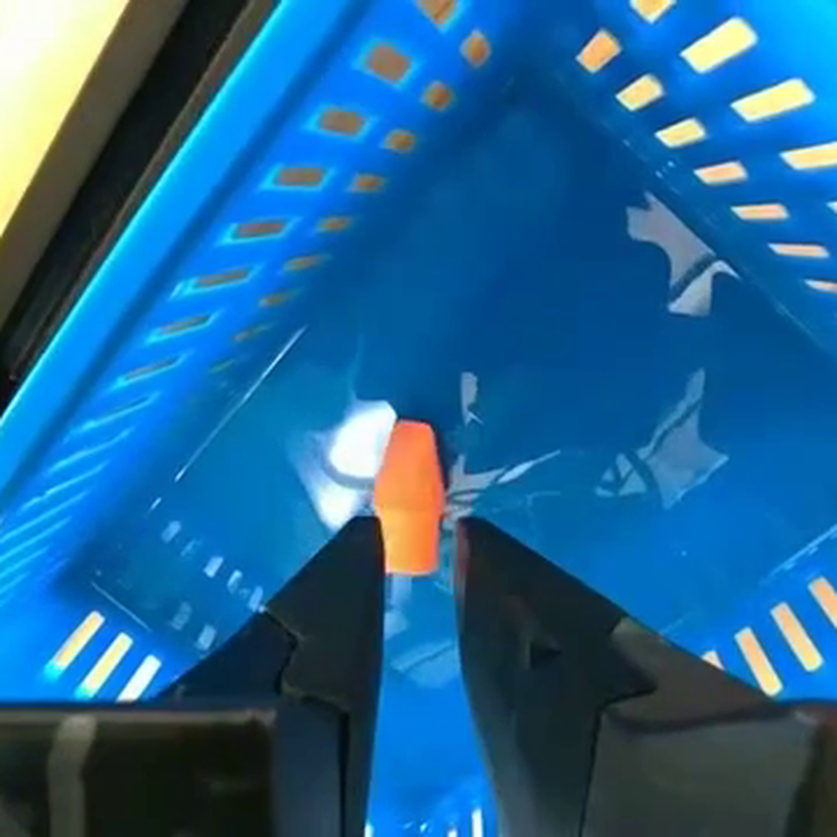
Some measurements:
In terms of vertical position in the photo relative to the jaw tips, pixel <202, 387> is further up.
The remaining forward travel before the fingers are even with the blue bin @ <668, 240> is 1.3 cm.
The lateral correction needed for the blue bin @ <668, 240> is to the right.
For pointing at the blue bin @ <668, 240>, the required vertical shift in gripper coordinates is up.
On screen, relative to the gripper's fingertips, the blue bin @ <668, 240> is higher.
